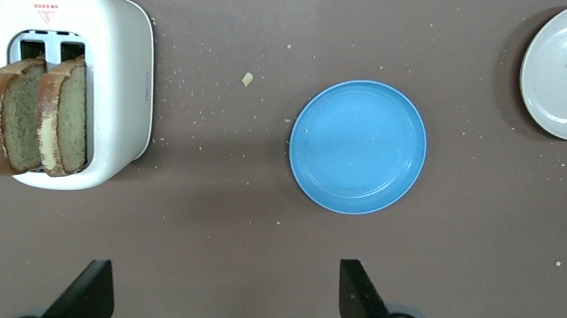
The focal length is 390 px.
What move do the gripper fingers need, in their own frame, to reach the slice @ (8, 90)? Use centimetres.

You'd move 20.5 cm to the left, 7.5 cm up and 18.1 cm forward.

What move do the gripper fingers need, in their own frame, to reach the blue plate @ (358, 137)? Use centimetres.

You'd move 16.6 cm to the right, 0.5 cm up and 40.5 cm forward.

What move do the gripper fingers need, in their own frame, to reach the red warning triangle? Use centimetres.

You'd move 19.7 cm to the left, 15.1 cm up and 23.4 cm forward.

